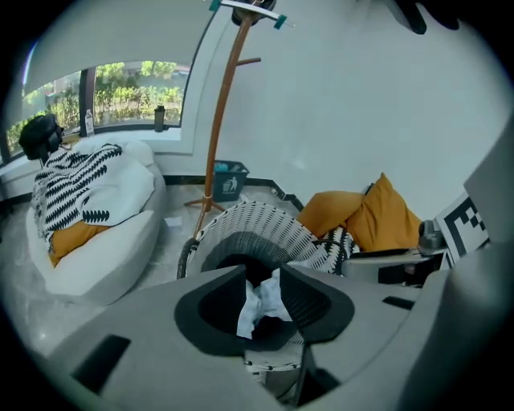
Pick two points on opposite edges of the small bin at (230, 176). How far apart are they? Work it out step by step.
Real size ≈ 30.1 cm
Edges: (229, 201), (232, 162)
Size in the image = √((232 - 229)² + (201 - 162)²) = 39 px
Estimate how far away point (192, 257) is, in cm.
21.9
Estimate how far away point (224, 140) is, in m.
0.84
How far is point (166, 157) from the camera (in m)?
0.73
